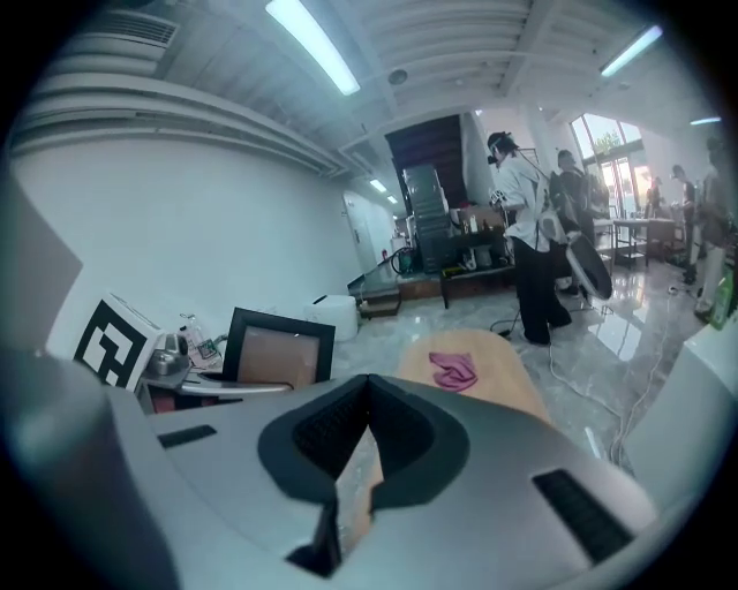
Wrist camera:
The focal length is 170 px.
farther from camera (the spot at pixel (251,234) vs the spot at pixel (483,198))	the spot at pixel (483,198)
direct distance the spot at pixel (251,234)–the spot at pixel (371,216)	4.13 m
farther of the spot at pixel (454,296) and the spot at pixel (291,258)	the spot at pixel (454,296)
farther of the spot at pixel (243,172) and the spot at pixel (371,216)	the spot at pixel (371,216)
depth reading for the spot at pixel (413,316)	2.09 m
